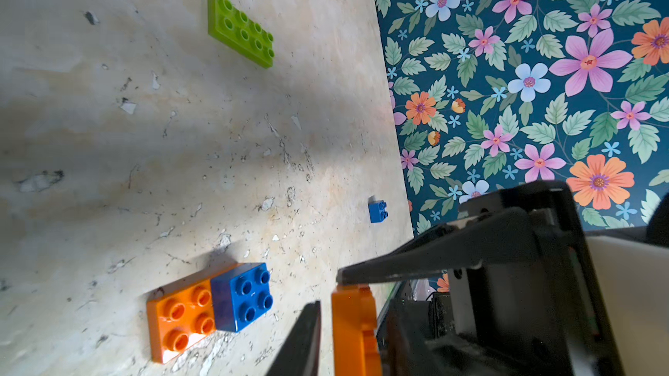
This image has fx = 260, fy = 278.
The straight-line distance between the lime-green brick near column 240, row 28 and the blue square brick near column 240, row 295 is 8.0 inches.
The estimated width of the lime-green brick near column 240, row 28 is 1.2 inches.
